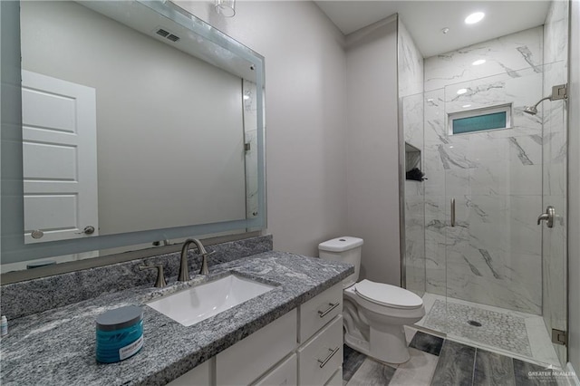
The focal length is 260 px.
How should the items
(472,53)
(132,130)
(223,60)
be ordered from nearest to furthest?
1. (132,130)
2. (223,60)
3. (472,53)

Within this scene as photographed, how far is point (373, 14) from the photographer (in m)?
2.24

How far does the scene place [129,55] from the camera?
40.6 inches

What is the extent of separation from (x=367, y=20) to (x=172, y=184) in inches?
88.8

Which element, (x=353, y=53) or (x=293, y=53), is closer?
(x=293, y=53)

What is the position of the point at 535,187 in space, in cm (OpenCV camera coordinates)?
(211, -5, 222)

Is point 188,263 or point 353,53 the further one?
point 353,53

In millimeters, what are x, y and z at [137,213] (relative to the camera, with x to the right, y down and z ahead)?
(-620, 83, 1046)

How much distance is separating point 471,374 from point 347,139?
6.51 feet

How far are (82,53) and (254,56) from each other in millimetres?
876

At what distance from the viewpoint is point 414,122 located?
250cm

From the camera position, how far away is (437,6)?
2154mm

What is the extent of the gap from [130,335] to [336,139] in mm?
2126

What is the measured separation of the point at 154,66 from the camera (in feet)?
3.65

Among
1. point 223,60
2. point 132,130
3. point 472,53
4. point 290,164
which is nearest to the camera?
point 132,130

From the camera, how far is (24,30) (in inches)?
31.2

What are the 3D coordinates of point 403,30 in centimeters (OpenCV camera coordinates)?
(104, -149, 237)

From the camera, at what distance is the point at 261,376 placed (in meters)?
0.81

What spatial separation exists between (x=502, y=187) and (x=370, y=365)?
6.41 ft

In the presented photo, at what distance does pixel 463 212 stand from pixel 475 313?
3.03ft

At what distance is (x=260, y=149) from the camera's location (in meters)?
1.56

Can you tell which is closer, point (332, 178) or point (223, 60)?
point (223, 60)

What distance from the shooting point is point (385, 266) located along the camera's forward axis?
2.31 metres
